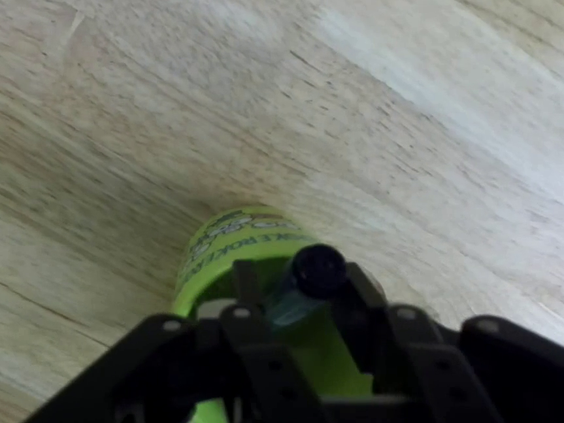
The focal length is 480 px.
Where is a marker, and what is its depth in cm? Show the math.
Location: (319, 270)
Endpoints: (287, 266), (320, 307)
Span in pixels = √((320 - 287)² + (307 - 266)²) = 53 px
Real span ≈ 1.8 cm
Depth = focal length · real span / span in pixels = 480 · 1.8 / 53 = 16.3 cm
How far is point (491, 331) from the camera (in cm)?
11.6
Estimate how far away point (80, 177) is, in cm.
25.7
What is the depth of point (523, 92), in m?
0.252
